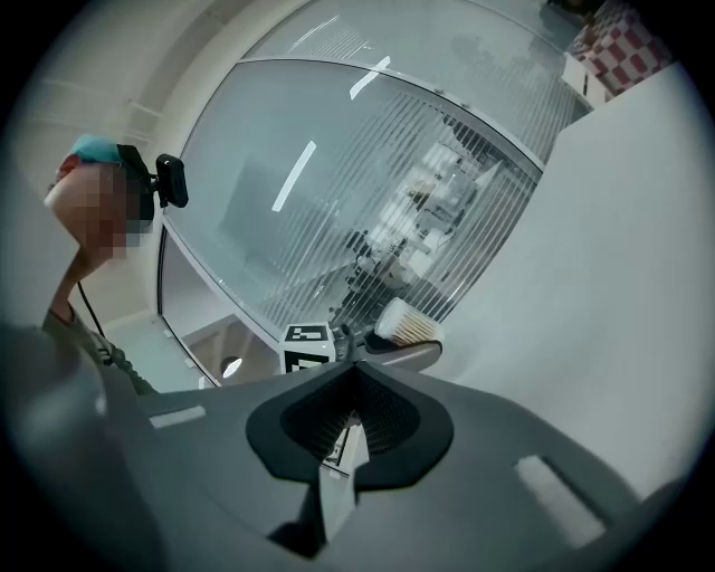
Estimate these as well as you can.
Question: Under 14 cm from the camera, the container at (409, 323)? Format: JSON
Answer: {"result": false}

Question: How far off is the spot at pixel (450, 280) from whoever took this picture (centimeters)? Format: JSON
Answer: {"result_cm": 47.2}

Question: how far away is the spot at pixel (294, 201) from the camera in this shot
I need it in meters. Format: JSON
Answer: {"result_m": 0.537}

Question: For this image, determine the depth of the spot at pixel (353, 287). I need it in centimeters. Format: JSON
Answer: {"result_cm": 56.4}

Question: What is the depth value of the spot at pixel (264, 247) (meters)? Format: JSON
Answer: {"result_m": 0.597}

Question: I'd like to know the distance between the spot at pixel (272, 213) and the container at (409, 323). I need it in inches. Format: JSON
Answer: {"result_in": 24.0}

